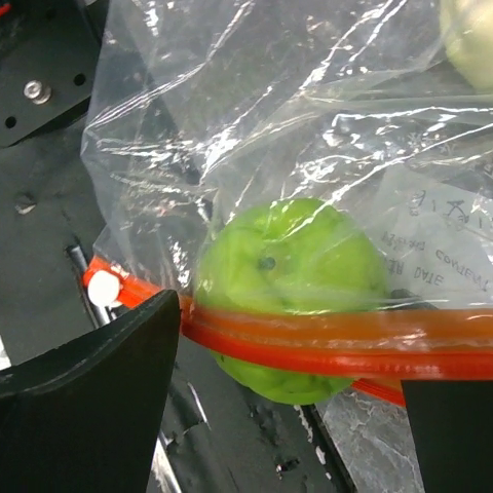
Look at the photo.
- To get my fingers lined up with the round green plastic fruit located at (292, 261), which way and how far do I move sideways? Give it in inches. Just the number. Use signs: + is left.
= -0.1
